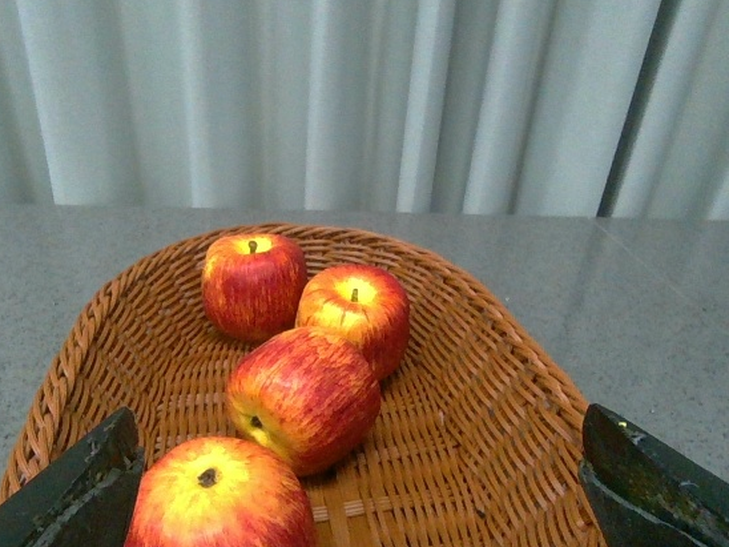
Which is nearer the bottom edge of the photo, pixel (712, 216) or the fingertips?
The fingertips are nearer the bottom of the photo than pixel (712, 216).
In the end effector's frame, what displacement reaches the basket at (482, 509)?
The move is 3.0in right, 5.4in down and 3.5in forward.
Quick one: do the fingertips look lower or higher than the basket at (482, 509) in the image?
The fingertips are higher in the image.
